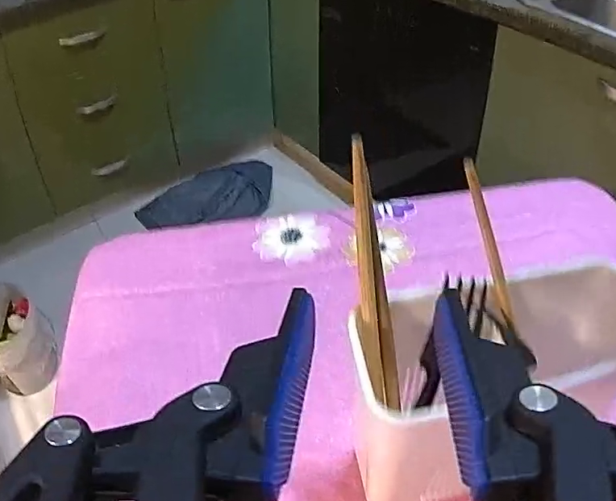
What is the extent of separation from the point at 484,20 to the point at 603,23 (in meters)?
0.25

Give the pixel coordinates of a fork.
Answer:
(469,301)

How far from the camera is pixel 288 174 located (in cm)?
182.1

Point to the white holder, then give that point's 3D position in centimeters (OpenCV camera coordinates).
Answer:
(417, 470), at (5.0, 11.1, 22.6)

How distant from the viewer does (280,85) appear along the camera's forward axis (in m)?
1.69

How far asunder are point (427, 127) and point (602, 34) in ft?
1.70

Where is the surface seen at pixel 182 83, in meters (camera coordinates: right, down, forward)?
(-0.418, -0.526, 1.514)

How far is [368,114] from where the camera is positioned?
4.485 feet

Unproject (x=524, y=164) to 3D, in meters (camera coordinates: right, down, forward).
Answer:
(0.462, -0.179, 0.981)

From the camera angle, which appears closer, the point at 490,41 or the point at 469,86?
the point at 490,41

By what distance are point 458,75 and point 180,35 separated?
0.87m

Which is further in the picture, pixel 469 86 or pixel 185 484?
pixel 469 86

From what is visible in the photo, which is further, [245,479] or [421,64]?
[421,64]

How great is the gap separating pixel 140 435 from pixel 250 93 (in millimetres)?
1743

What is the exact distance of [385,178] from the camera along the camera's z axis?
56.43 inches

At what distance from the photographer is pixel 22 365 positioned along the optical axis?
107.1cm

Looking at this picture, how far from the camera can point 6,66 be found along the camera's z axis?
1.13 metres

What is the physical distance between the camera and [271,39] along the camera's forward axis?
1.60 metres

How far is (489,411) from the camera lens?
3.05 inches
